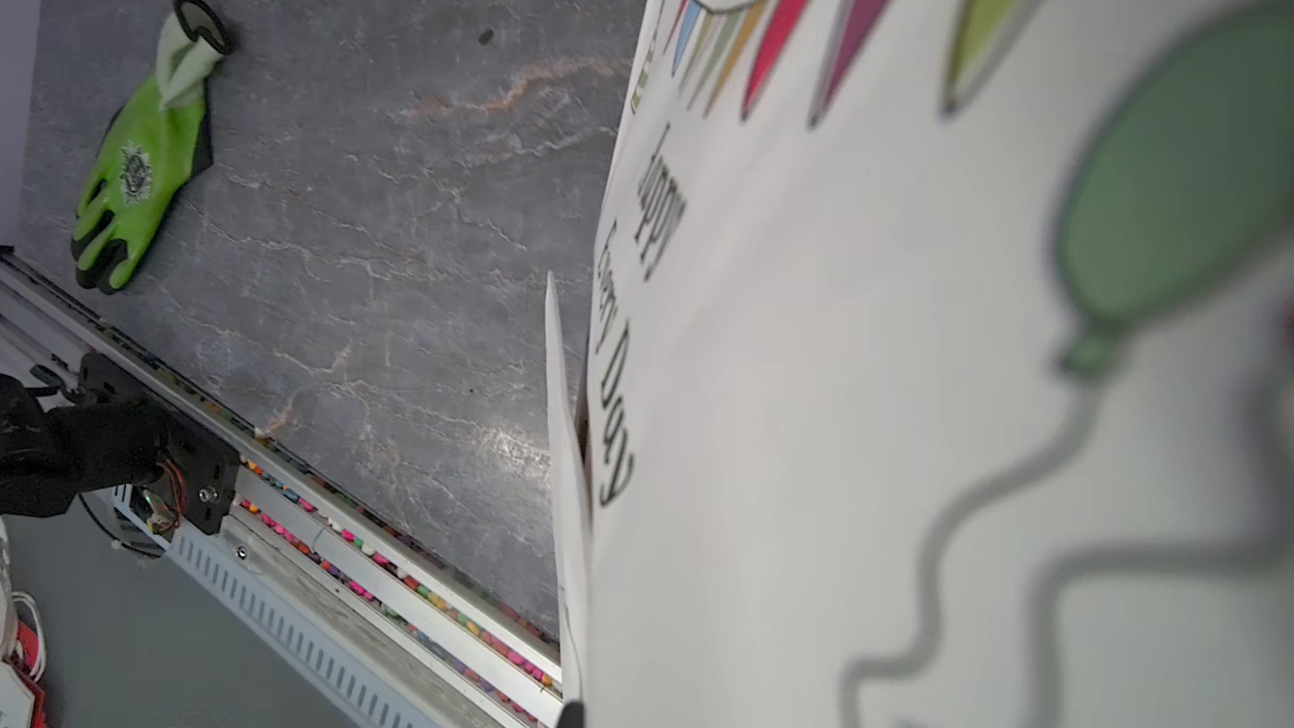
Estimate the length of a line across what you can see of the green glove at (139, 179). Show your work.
True size: about 23.6 cm
Opposite edges: (84, 286), (221, 25)
Size in pixels = sqrt((221 - 84)^2 + (286 - 25)^2) = 295 px
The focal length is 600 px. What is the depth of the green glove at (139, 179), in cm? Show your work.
Depth = focal length * true size / size in pixels = 600 * 23.6 / 295 = 48.0 cm
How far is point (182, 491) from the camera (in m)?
0.474
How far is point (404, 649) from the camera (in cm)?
41.3
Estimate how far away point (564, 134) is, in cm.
33.4
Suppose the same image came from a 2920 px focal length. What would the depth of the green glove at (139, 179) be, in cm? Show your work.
Depth = focal length * true size / size in pixels = 2920 * 23.6 / 295 = 233.6 cm
